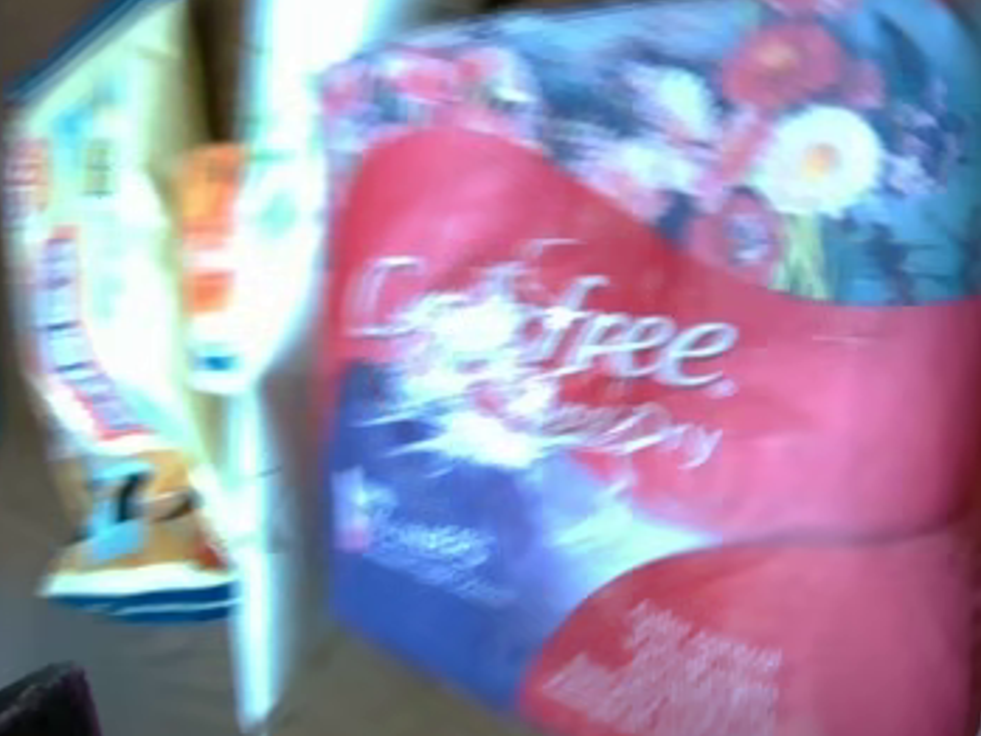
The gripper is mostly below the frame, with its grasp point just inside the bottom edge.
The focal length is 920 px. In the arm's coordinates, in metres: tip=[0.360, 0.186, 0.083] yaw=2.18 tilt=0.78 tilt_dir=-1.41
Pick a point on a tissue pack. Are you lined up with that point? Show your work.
Tissue pack: pixel (681, 411)
Going straight down, the gripper lands at: (721, 616)
Offset right in the image ≈ -0.006 m
Offset up in the image ≈ 0.028 m
Image right, in the arm's axes = (cos(yaw), sin(yaw)) = (cos(2.18), sin(2.18)) = (-0.572, 0.820)
Image up, in the arm's axes = (-sin(yaw), cos(yaw)) = (-0.820, -0.572)
Move = offset right * image right + offset up * image up = -0.006 * (-0.572, 0.820) + 0.028 * (-0.820, -0.572) = (-0.020, -0.021) m
Goal = tip + move = (0.360, 0.186) + (-0.020, -0.021) = (0.340, 0.165) m
Distance to move = sqrt((-0.020)^2 + (-0.021)^2) = 0.029 m
Lined up (within 0.02 m)? 0.029 >= 0.02, so no
